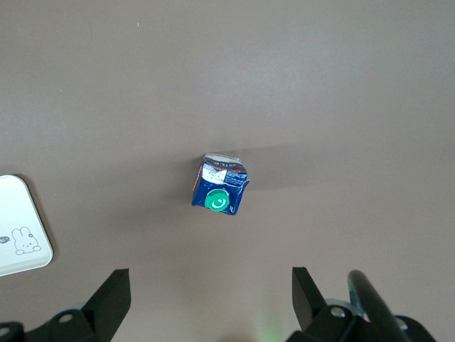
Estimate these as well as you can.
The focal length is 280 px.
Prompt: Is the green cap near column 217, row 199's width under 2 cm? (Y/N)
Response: N

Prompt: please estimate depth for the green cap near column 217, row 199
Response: approximately 391 mm

